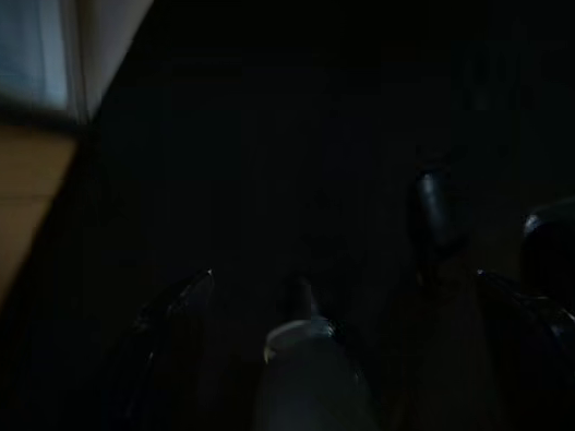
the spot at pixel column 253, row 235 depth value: 22.6 inches
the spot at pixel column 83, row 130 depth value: 21.4 inches
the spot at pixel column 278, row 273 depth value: 22.7 inches
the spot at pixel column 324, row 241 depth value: 22.4 inches
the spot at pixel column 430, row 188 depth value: 22.1 inches
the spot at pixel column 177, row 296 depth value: 3.6 inches
